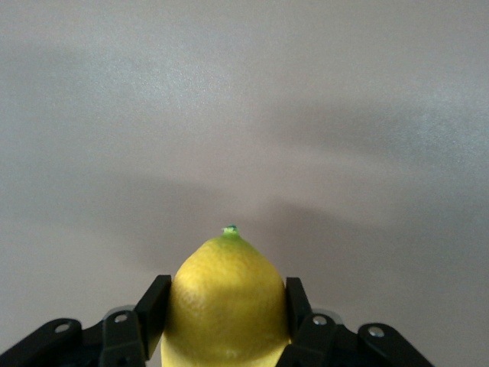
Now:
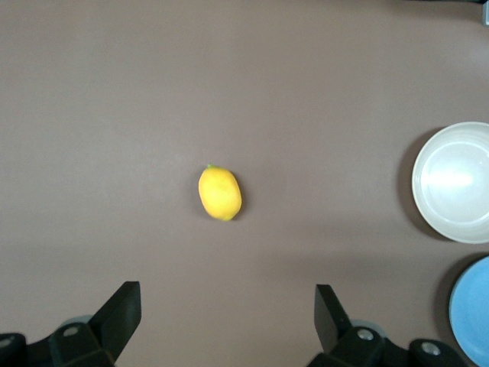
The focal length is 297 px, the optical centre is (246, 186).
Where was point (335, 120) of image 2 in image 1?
[444, 123]
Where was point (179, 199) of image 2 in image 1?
[95, 235]
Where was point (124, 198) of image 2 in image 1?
[0, 217]
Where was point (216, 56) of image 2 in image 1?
out of view
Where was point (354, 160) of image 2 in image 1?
[458, 218]
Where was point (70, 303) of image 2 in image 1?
out of view
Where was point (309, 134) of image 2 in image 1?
[372, 148]
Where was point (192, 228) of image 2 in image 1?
[118, 286]
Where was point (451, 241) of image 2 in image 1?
out of view
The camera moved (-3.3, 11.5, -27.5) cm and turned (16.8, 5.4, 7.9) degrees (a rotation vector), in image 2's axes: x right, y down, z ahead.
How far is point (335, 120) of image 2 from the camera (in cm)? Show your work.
Match in image 1: (444, 123)
Lens distortion: small
Without the rotation = (444, 123) rotated by (-16.8, -5.4, -7.9) degrees = (397, 189)
Parallax in y = 189 - 120 = 69 px
Pixels from centre = 189 - 186 = 3 px
Depth = (focal length × move down - pixels from centre × move ahead) / parallax = (297 × 11.5 - 3 × (-27.5)) / 69 = (3415.5 - (-82.5)) / 69 = 3498 / 69 = 50.7 cm
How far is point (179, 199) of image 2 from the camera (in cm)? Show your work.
Match in image 1: (95, 235)
Lens distortion: small
Without the rotation = (95, 235) rotated by (-16.8, -5.4, -7.9) degrees = (54, 365)
Parallax in y = 365 - 199 = 166 px
Pixels from centre = 365 - 186 = 179 px
Depth = (focal length × move down - pixels from centre × move ahead) / parallax = (297 × 11.5 - 179 × (-27.5)) / 166 = (3415.5 - (-4922.5)) / 166 = 8338 / 166 = 50.2 cm
